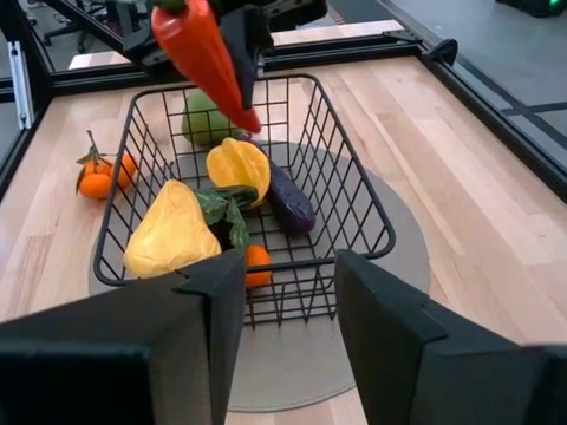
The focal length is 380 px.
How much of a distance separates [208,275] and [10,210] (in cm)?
53.4

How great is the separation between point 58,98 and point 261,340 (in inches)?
25.29

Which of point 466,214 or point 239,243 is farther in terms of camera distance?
point 466,214

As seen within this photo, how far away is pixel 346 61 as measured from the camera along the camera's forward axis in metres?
0.781

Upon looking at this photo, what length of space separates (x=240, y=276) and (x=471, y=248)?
1.318 feet

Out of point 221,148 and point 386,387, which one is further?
point 221,148

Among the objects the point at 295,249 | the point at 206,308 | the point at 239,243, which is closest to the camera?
the point at 206,308

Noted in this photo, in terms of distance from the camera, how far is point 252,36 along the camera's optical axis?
33.3 centimetres

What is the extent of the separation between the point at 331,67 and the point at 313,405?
2.108 feet

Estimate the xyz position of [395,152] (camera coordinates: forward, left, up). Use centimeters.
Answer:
(56.4, -15.7, 8.5)

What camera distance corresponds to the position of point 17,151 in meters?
0.568

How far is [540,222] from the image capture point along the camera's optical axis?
18.27 inches

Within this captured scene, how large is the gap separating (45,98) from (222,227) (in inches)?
22.45

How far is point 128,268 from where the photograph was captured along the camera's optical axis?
0.282m

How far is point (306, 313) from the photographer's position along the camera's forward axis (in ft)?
1.191

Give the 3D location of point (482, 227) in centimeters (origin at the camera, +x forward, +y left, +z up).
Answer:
(45.9, -22.5, -1.7)

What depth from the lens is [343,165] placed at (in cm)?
51.6

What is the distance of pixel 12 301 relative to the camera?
0.378 meters

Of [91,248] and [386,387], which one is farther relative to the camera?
[91,248]

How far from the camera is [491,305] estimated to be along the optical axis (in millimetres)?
385

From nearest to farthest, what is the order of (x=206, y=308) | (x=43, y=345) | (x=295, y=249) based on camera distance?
(x=43, y=345), (x=206, y=308), (x=295, y=249)

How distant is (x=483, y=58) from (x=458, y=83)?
2.393 meters

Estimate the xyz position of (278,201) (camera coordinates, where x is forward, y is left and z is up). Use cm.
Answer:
(42.1, 0.7, 1.2)
